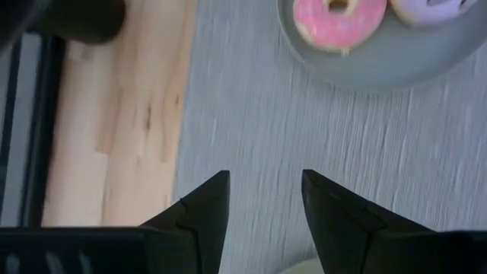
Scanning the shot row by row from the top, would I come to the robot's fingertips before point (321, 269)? Yes.
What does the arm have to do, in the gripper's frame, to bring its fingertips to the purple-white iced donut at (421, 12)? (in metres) I'd say 0.141 metres right, 0.086 metres up and 0.137 metres forward.
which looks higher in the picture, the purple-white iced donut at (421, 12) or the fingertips In the picture, the purple-white iced donut at (421, 12) appears higher than the fingertips.
